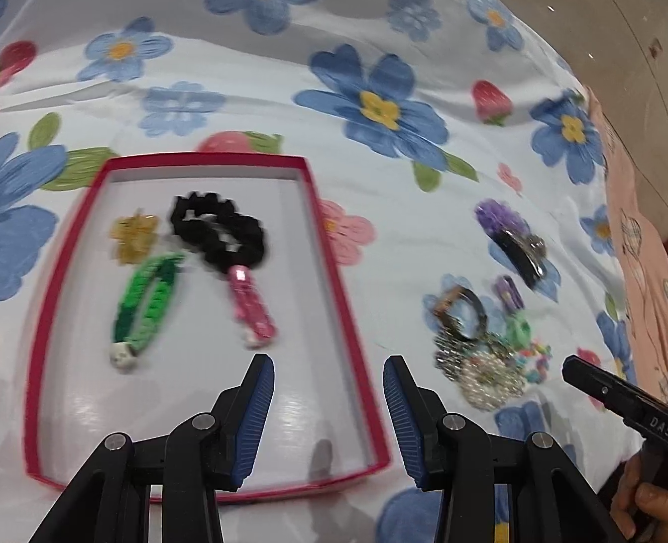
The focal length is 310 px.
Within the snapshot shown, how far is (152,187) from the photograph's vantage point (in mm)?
261

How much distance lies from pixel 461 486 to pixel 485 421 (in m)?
0.202

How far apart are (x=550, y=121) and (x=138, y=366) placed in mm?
876

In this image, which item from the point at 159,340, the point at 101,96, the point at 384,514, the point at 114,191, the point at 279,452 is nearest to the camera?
the point at 384,514

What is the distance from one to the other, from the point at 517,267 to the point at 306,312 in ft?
1.016

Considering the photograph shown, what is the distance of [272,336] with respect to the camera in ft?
0.656

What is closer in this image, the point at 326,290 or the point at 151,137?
the point at 326,290

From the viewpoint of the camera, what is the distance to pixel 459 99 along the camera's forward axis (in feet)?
1.731

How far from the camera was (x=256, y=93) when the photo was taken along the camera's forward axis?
1.227 ft

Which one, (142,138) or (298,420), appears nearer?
(298,420)

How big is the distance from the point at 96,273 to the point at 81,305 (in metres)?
0.030

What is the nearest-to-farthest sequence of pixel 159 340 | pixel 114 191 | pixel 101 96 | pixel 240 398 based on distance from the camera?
pixel 240 398, pixel 159 340, pixel 114 191, pixel 101 96

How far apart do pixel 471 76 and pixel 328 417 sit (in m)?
0.663

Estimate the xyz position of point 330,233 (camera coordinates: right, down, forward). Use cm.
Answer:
(-0.3, -3.6, 29.1)

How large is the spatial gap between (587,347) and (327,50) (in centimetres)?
62.1

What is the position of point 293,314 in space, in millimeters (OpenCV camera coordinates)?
(-30, 31, 224)

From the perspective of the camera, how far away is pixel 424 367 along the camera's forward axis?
23.5cm

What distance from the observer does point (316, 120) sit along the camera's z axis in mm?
390

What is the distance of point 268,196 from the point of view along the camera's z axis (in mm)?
295

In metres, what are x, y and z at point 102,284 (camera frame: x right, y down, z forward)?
(-0.177, 0.008, 0.189)

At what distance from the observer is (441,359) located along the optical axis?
0.244 m

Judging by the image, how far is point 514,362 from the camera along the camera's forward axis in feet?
0.871

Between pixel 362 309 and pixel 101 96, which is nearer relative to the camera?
pixel 362 309
